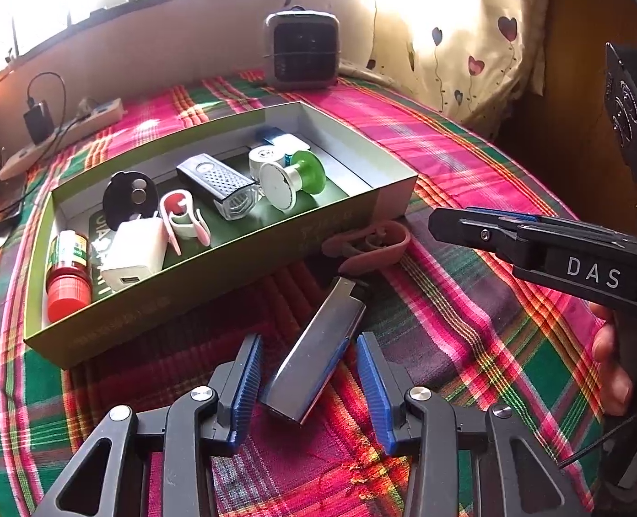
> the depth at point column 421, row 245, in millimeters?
About 174 mm.
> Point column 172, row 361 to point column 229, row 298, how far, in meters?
About 0.043 m.
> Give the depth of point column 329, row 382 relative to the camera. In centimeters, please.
About 11.4 cm.
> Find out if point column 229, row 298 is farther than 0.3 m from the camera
No.
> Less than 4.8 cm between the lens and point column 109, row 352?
No.
